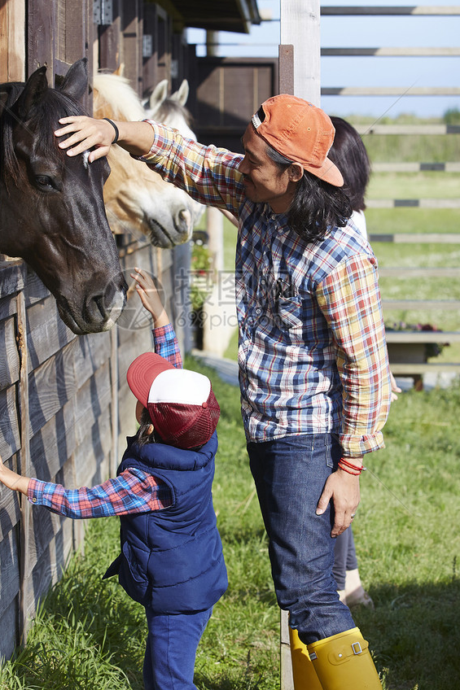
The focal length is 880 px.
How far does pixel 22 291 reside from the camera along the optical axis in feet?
11.0

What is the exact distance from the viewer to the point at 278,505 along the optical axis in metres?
2.77

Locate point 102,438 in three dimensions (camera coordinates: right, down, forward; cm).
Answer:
(-76, 56, 528)

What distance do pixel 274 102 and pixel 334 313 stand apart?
643mm

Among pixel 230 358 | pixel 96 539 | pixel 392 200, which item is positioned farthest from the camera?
pixel 230 358

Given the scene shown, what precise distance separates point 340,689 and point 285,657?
62cm

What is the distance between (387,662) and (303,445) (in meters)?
1.60

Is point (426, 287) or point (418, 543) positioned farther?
point (426, 287)

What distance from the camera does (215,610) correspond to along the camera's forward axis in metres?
4.09

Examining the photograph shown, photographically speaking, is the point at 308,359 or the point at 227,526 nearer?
the point at 308,359

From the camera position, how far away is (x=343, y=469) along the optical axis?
2712 mm

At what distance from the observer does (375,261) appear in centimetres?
266

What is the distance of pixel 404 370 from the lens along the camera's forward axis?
29.9ft

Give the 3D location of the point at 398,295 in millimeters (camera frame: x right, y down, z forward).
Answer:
(3346, -986, 17665)

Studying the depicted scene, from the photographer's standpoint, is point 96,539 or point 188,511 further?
point 96,539

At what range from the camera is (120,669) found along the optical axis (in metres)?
3.31

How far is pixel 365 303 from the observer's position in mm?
2593

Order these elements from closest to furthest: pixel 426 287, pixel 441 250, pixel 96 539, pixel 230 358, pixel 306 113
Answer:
pixel 306 113, pixel 96 539, pixel 230 358, pixel 426 287, pixel 441 250

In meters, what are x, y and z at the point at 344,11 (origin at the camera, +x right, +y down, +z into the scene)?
(0.98, -2.86, 7.48)

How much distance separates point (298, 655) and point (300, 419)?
896 mm

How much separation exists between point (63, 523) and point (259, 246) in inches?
78.3

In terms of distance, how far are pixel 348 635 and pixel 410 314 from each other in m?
14.6

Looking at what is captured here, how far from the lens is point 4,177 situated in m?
2.88
